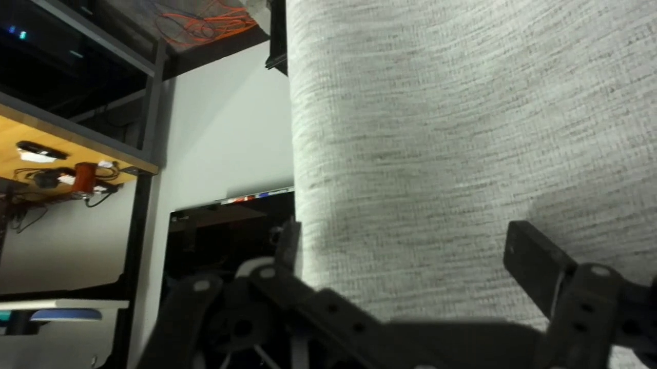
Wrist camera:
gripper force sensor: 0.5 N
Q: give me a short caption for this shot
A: a black gripper hovers by a pale grey cloth in a cluttered workspace.
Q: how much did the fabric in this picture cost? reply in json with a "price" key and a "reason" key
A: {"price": null, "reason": "can't tell the cost from a photo"}
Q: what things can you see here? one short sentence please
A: there's a big piece of light grey fabric, black gripper fingers, a wooden surface with small items and cables on it, some orange cables and dark glossy panels.
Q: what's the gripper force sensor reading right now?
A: it reads 0.5 N
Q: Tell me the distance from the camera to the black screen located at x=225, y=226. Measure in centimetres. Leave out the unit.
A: 179
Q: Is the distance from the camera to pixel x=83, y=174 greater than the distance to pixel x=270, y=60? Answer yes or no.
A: Yes
